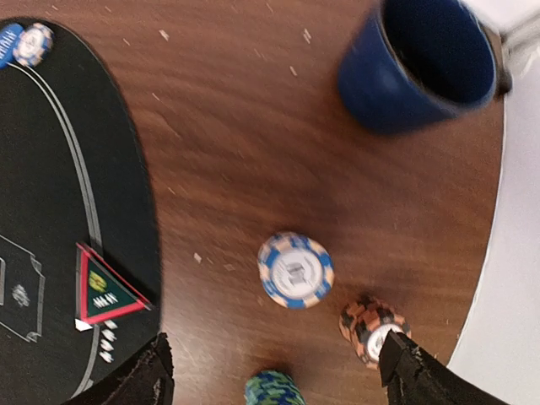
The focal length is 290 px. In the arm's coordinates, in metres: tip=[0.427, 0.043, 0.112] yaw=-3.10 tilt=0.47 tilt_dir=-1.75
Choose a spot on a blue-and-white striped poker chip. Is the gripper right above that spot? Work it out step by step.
Blue-and-white striped poker chip: at (295, 265)
Going straight down, the gripper lands at: (262, 285)
Error right in the image: about 0.017 m
Error up in the image: about 0.021 m
Image right, in the arm's axes = (cos(yaw), sin(yaw)) = (cos(-3.10), sin(-3.10)) = (-0.999, -0.042)
Image up, in the arm's axes = (-sin(yaw), cos(yaw)) = (0.042, -0.999)
Move = error right * image right + error up * image up = 0.017 * (-0.999, -0.042) + 0.021 * (0.042, -0.999) = (-0.016, -0.022) m
Target = tip + move = (0.427, 0.043) + (-0.016, -0.022) = (0.411, 0.021) m
Length of the move = sqrt((-0.016)^2 + (-0.022)^2) = 0.027 m
Lined up (within 0.02 m)? 0.027 >= 0.02, so no
